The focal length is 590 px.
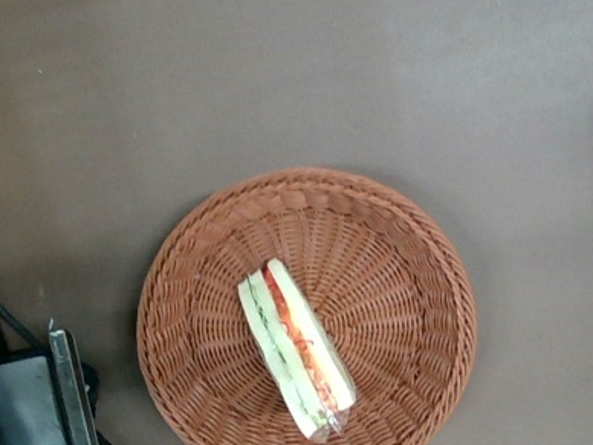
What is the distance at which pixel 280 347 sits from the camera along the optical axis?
0.48 m

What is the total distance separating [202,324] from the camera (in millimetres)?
548

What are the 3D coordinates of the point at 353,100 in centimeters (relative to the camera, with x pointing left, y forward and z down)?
(-5.0, 53.0, -10.6)

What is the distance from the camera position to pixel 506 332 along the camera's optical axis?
1.846 ft

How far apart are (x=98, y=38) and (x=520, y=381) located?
1.647 ft

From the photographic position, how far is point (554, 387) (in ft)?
1.87

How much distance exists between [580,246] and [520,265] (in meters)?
0.06

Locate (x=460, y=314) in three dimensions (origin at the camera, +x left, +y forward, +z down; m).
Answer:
(-0.141, 0.502, 0.079)

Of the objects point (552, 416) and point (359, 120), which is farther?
point (552, 416)

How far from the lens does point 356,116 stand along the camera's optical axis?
53.2cm

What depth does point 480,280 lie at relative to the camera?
1.821 feet

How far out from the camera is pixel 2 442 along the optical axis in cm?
49.9

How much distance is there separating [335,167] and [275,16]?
0.14 meters

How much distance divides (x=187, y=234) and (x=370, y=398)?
23.6 centimetres

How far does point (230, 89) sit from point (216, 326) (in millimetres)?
213

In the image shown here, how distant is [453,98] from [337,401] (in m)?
0.28

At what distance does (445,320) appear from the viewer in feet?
1.71

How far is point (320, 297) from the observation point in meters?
0.54

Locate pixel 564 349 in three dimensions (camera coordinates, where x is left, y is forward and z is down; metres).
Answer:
(-0.263, 0.566, 0.124)

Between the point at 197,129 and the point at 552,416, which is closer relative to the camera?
the point at 197,129

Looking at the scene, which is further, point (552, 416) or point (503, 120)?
point (552, 416)
